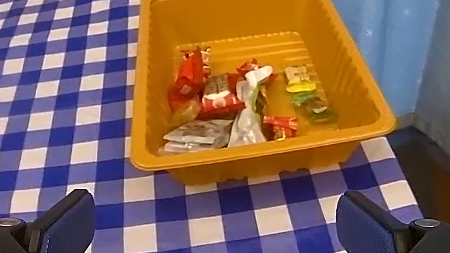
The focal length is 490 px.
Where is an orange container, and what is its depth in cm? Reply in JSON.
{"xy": [283, 21], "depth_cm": 58.2}
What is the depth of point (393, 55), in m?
1.195
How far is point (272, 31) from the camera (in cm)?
58.7
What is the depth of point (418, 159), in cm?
132.6
